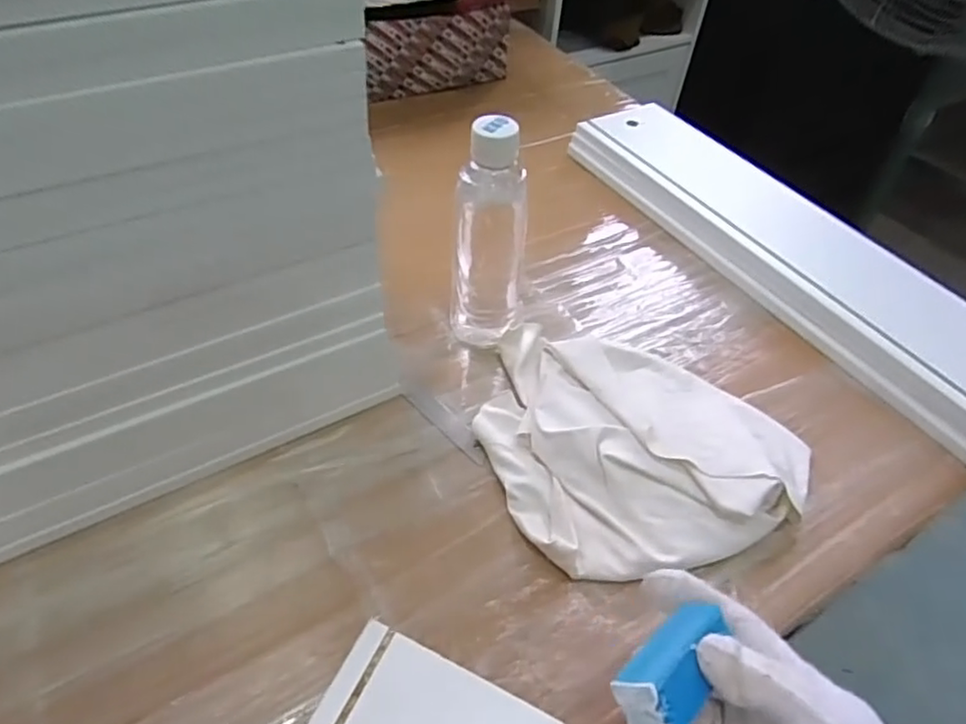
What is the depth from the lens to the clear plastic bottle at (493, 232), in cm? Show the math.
Opposite edges: (496, 114), (484, 348)
Real size across the line of sight ≈ 18.1 cm
Size in pixels = √((496 − 484)² + (348 − 114)²) = 234 px
Focal length ≈ 650 px
Depth = focal length × real size ÷ size in pixels = 650 × 18.1 ÷ 234 = 50.3 cm
